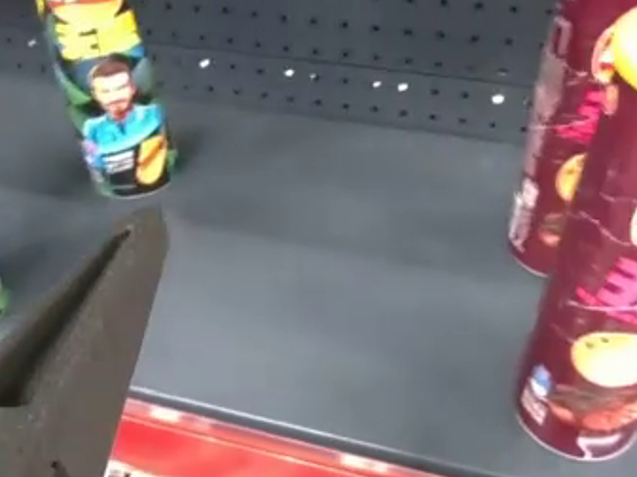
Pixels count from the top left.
Could you estimate how far the spot at (308, 118) is from the camera? Use meters. Tell me briefly. -> Estimated at 0.541 meters.
Could you figure out which of the spot at (598, 158) and the spot at (518, 95) is farther away? Tell me briefly. -> The spot at (518, 95), I'd say.
So how far away from us is the maroon can at (622, 267) in this picture? Use meters. Tell me briefly. -> That's 0.208 meters.
Can you estimate how far the spot at (518, 95) is from the maroon can at (622, 267)? Use meters. Tell me briefly. -> approx 0.296 meters
